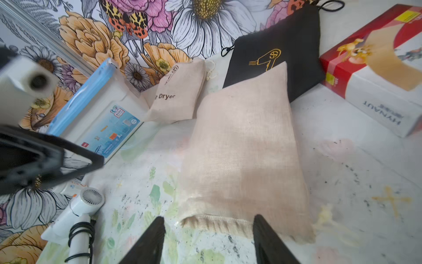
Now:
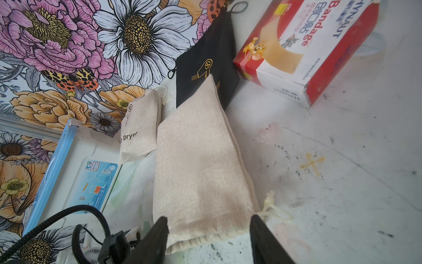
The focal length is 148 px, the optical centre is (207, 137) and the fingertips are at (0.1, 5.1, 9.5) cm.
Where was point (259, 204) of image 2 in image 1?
[312, 216]
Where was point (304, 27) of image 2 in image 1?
out of view
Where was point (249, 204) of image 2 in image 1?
[303, 211]
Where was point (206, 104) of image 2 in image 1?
[272, 89]
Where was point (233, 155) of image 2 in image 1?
[294, 151]
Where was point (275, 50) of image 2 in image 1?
[386, 59]
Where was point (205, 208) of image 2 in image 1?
[248, 192]
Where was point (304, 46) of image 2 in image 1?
out of view
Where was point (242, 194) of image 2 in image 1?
[295, 196]
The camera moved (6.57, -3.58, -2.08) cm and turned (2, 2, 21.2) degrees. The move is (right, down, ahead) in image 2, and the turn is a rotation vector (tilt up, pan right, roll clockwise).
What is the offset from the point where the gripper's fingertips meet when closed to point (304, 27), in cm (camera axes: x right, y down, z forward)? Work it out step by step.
Same point in image 1: out of view, so can't triangulate
Estimated depth: about 18.7 cm
Right of the camera: about 12.3 cm
Down from the camera: about -13.1 cm
Offset = (right, down, depth) - fingertips = (12.3, -13.1, 18.7) - (0.1, 5.1, 9.5) = (12.2, -18.2, 9.2) cm
Between the fingers? no
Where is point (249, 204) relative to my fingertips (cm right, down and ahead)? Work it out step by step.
Same point in image 1: (303, 211)
Lens distortion: small
Without the rotation = (303, 211) rotated by (-2, -2, -21.2) degrees = (318, 177)
Disparity in x = 318 - 249 = 69 px
Pixels from centre = 318 - 207 = 111 px
Depth = (focal length * move right - pixels from centre * move ahead) / disparity = (148 * 6.57 - 111 * (-2.08)) / 69 = (972.36 - (-230.88)) / 69 = 1203.24 / 69 = 17.4 cm
Right of the camera: about 5.0 cm
Down from the camera: about 7.3 cm
Offset = (right, down, depth) - fingertips = (5.0, 7.3, 17.4) - (0.1, 5.1, 9.5) = (4.9, 2.2, 7.9) cm
Between the fingers? no
